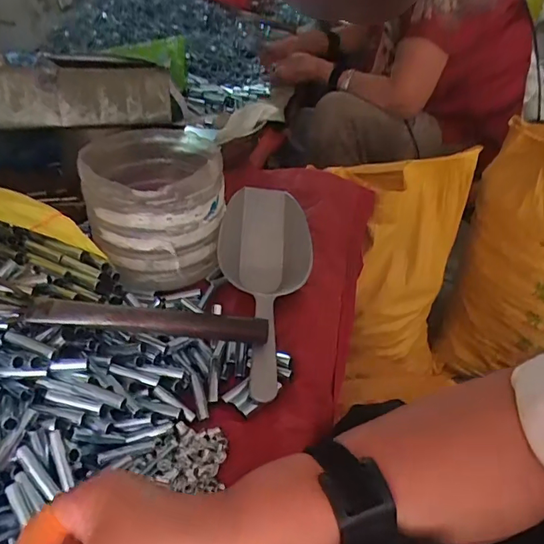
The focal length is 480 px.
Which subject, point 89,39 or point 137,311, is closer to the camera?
point 137,311

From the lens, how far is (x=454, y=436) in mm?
300

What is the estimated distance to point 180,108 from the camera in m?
0.81

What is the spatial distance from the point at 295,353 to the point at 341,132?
597 millimetres

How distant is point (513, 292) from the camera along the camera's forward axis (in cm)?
85.5

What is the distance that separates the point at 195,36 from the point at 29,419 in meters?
0.89

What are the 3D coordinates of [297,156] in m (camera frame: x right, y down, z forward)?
(0.054, -0.249, 1.039)

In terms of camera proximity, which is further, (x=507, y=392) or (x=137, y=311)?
(x=137, y=311)

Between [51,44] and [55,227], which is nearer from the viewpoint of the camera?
[55,227]

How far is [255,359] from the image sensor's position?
1.528 feet

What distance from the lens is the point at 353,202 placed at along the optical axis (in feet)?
2.52

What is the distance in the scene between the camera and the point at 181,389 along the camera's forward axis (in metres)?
0.46

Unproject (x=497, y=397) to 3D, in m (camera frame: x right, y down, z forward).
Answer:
(0.146, 0.081, 0.312)

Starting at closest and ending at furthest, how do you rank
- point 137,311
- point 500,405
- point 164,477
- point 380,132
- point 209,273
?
point 500,405 → point 164,477 → point 137,311 → point 209,273 → point 380,132

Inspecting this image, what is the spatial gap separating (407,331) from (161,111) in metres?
0.58

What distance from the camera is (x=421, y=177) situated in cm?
75.7

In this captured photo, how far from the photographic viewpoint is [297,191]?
76.3 cm

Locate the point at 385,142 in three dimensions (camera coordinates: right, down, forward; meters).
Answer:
(0.239, -0.272, 1.013)

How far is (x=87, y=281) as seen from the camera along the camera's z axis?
1.591 ft

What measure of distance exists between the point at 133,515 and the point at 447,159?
0.70 m

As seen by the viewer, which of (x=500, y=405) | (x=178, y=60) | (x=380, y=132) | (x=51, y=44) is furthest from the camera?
(x=51, y=44)

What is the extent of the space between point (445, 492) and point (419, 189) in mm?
561

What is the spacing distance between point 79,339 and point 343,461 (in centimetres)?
27.9
